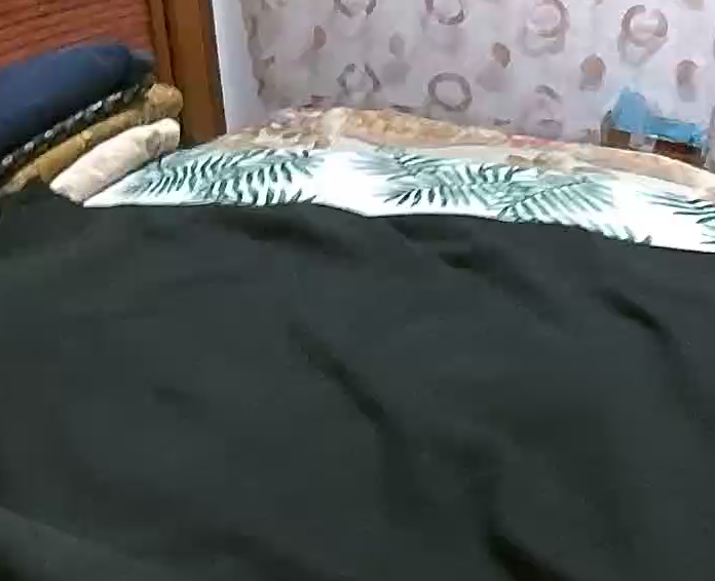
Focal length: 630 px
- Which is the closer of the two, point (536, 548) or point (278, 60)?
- point (536, 548)
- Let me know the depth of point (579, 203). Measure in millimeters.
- 389 millimeters
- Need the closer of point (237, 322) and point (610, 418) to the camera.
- point (610, 418)
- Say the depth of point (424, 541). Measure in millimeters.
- 149 millimeters
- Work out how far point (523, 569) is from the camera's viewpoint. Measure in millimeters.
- 135 millimeters
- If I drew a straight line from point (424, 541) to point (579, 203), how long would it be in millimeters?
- 295 millimeters
